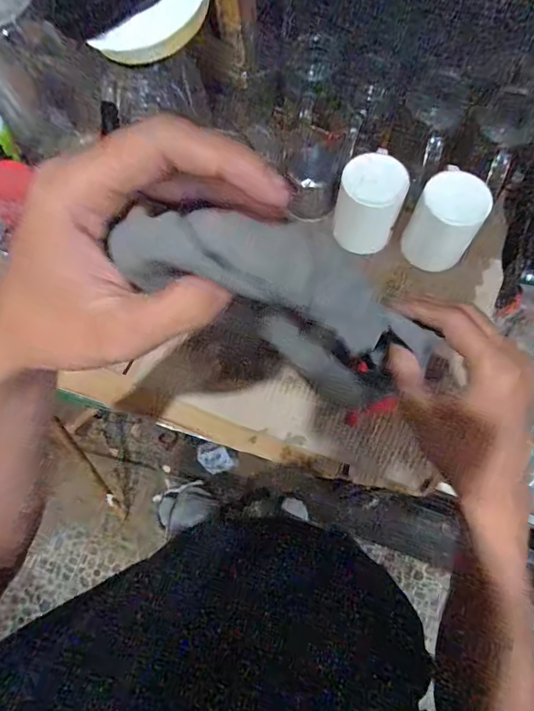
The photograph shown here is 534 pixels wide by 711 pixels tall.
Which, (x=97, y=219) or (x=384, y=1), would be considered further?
(x=384, y=1)

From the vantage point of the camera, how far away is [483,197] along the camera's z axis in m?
0.487

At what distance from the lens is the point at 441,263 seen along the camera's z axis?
53.0 centimetres

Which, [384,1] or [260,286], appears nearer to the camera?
[260,286]

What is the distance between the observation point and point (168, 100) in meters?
0.510

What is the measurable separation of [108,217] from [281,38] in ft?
1.528

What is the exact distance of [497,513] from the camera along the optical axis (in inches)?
10.93

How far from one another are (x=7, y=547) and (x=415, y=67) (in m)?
0.625

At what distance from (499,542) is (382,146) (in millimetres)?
465

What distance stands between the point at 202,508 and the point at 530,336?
0.521 metres

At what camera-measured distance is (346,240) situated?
557mm

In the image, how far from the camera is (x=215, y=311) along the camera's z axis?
18.5 cm

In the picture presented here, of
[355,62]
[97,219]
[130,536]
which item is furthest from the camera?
[355,62]

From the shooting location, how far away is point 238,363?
1.656 ft

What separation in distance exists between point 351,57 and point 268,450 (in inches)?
18.22

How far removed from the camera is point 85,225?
0.560 feet

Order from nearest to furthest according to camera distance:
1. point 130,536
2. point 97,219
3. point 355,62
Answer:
point 97,219 < point 130,536 < point 355,62

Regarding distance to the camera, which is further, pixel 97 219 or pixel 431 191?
pixel 431 191

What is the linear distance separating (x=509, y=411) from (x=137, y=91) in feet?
1.622

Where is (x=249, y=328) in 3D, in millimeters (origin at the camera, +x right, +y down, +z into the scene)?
(-20, -30, 499)

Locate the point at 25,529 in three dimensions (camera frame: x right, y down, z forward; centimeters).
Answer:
(-19.1, 13.8, 33.8)

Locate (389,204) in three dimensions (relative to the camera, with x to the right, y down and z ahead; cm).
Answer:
(14.3, -17.6, 51.8)

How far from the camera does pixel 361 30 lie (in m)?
0.501
